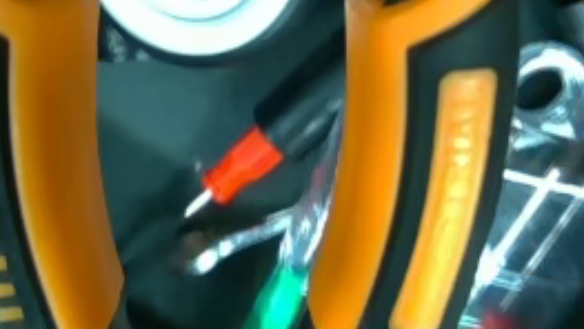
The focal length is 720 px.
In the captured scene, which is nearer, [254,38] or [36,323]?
[36,323]

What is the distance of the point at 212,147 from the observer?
0.195 m

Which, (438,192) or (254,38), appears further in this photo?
(254,38)

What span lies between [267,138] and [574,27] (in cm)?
7.2

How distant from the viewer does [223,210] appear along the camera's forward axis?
0.201 m

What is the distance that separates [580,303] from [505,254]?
0.031 meters

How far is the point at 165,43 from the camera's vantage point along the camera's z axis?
5.71 inches

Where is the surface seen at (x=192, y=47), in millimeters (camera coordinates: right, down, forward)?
(-21, -24, 145)

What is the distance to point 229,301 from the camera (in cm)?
21.6

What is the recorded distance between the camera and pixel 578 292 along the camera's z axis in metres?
0.208

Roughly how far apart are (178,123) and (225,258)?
0.044m

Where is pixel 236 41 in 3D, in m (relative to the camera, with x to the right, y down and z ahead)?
(-0.012, -0.025, 0.145)

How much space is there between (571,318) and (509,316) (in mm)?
17

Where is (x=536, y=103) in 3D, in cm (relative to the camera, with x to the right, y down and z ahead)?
(5.6, -1.4, 17.5)

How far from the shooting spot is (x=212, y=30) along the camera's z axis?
0.472 feet

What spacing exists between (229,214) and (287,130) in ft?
0.130

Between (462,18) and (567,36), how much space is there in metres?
0.124

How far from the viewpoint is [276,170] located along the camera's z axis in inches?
7.64

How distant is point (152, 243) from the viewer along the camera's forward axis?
20.8 centimetres

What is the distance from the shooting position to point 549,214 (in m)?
0.192
